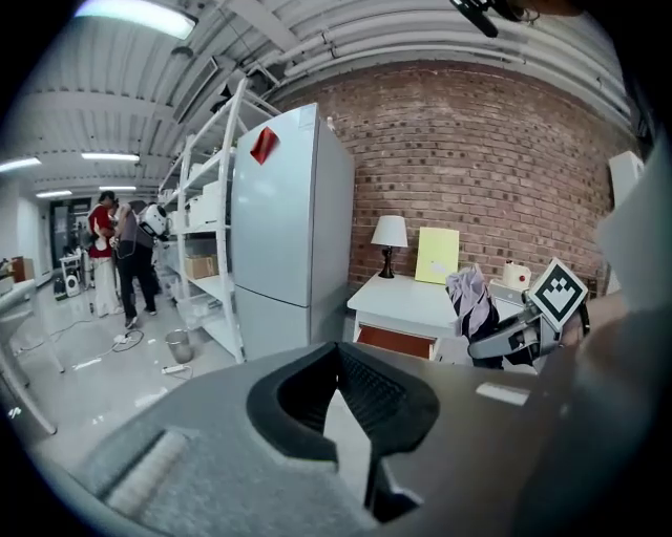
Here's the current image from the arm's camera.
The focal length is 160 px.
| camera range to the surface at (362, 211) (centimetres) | 106.3 |
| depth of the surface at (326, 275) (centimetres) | 76.2 |
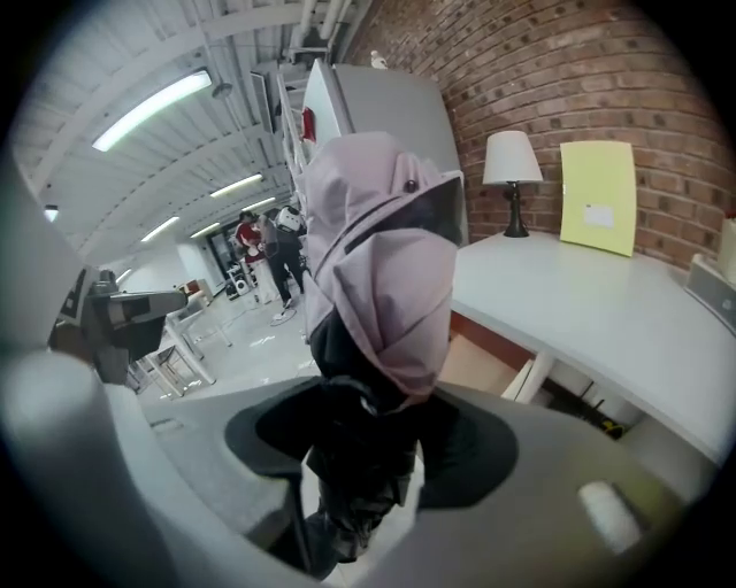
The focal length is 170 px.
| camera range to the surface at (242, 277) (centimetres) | 389.0 |
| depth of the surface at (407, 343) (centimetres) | 6.8 |
